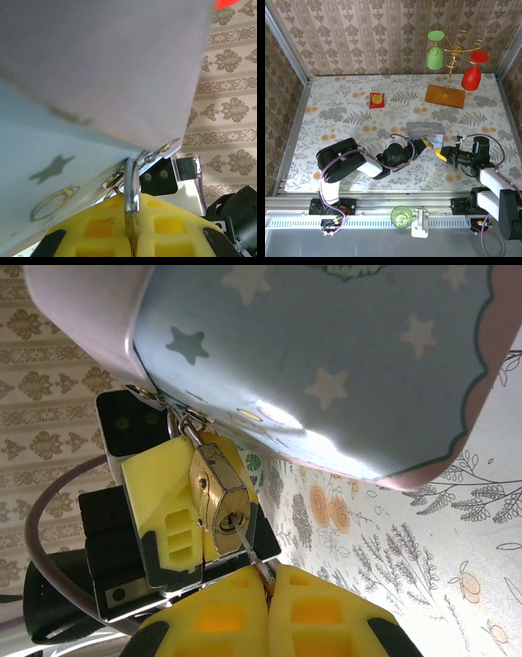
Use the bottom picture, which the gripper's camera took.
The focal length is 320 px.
The alignment correction needed for the pale blue starred tin at pixel x=326, y=363 in the gripper's own frame is 8 millimeters to the right and 65 millimeters up.
The alignment correction needed for the small brass padlock at pixel x=219, y=495 in the gripper's own frame is 15 millimeters to the left and 21 millimeters up.
Relative to the camera, the small brass padlock at pixel x=219, y=495 sits at a depth of 97 millimeters.
